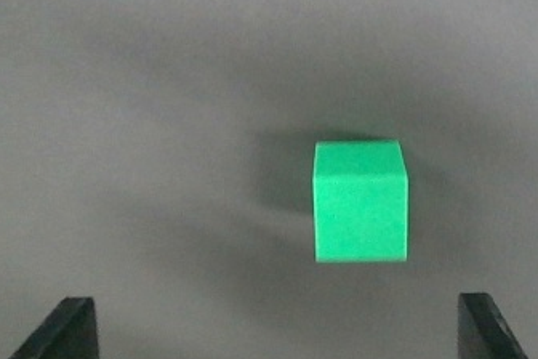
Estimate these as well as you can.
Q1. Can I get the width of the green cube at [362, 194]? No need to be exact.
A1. Looks like 3 cm.

